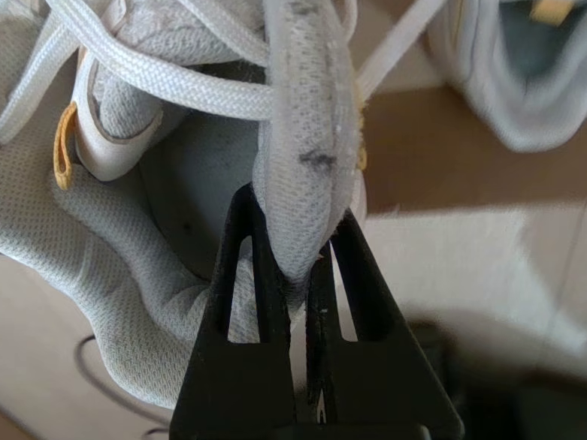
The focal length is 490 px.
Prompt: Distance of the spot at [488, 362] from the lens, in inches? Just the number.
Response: 22.2

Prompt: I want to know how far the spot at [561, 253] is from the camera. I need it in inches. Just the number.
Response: 17.3

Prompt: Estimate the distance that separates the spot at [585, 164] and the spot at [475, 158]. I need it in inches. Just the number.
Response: 2.0

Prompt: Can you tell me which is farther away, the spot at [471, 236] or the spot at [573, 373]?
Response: spot at [573, 373]

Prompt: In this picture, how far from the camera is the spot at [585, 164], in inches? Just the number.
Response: 9.9

